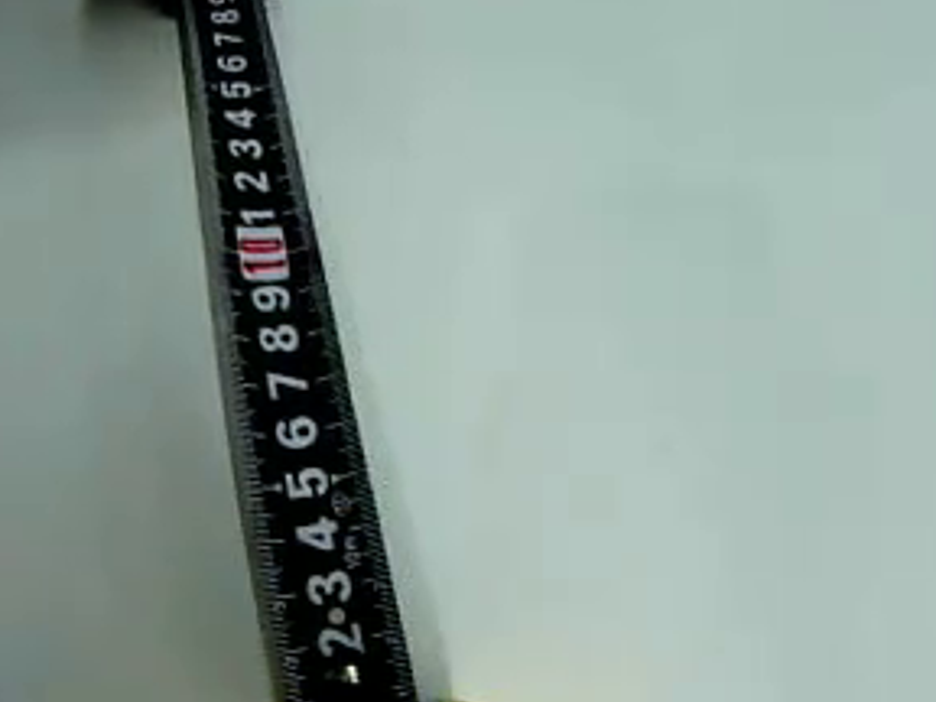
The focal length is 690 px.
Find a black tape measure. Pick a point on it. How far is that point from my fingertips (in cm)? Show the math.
Where the fingertips would meet: pixel (390, 679), depth ≈ 12.5 cm
Black tape measure: pixel (307, 498), depth ≈ 11.8 cm
Forward = object depth - fingertip depth = 11.8 - 12.5 = -0.7 cm
Right of the fingertips ≈ -1.5 cm
Down from the fingertips ≈ -3.9 cm
Straight-line distance = sqrt(forward^2 + right^2 + down^2) = sqrt((-0.7)^2 + (-1.5)^2 + (-3.9)^2) = 4.2 cm
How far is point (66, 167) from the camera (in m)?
0.164
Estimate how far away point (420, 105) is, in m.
0.164
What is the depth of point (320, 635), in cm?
11.0
